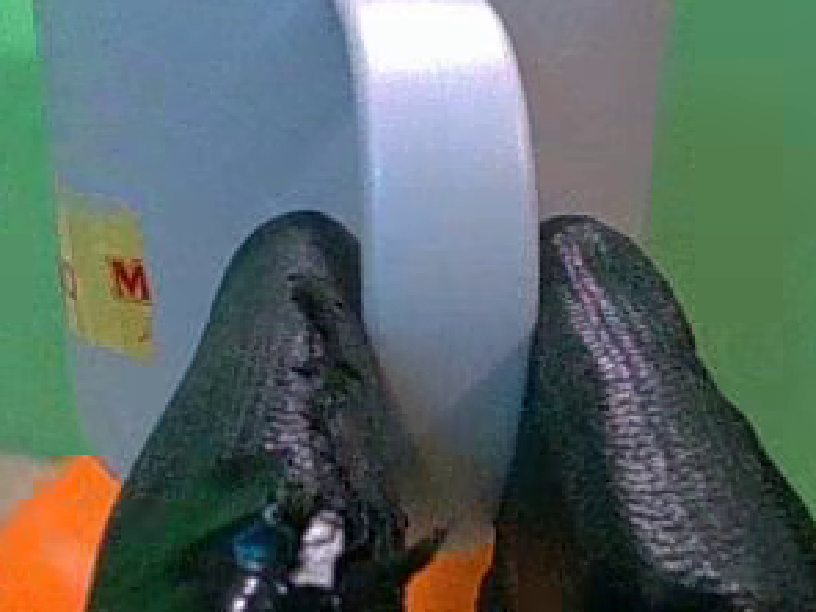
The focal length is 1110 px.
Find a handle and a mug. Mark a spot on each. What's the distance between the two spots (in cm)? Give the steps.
Handle: pixel (447, 243), depth ≈ 7.7 cm
Mug: pixel (387, 26), depth ≈ 8.7 cm
Offset in the image plane ≈ 1.7 cm
Depth offset = 8.7 - 7.7 = 1.0 cm
Distance = sqrt(offset in the image plane^2 + depth offset^2) = sqrt(1.7^2 + 1.0^2) = 2.0 cm
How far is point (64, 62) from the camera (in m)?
0.129
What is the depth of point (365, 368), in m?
0.071
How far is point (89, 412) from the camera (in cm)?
14.0
